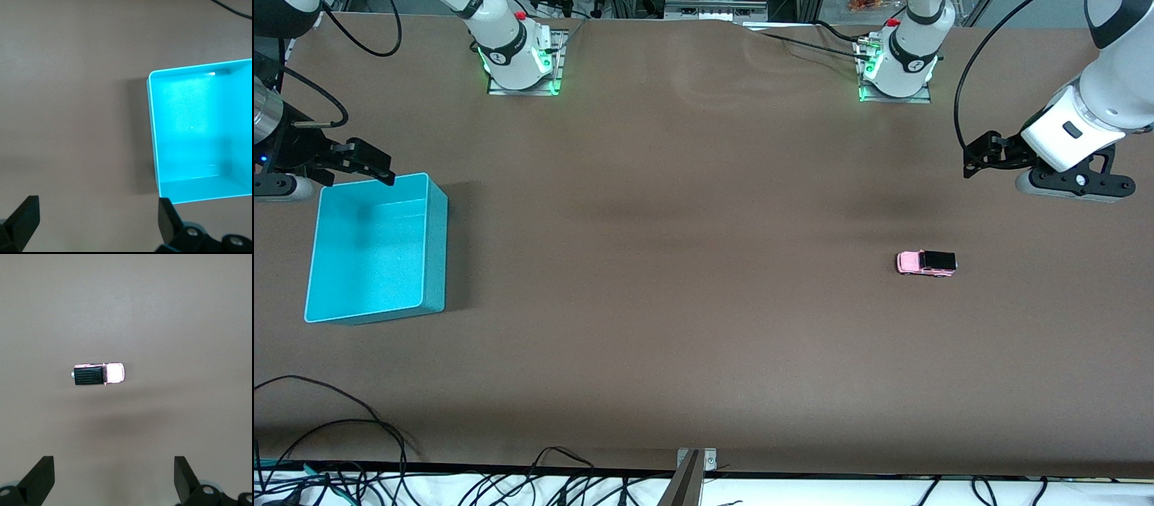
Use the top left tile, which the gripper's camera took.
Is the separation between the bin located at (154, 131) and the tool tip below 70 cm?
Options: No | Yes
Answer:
Yes
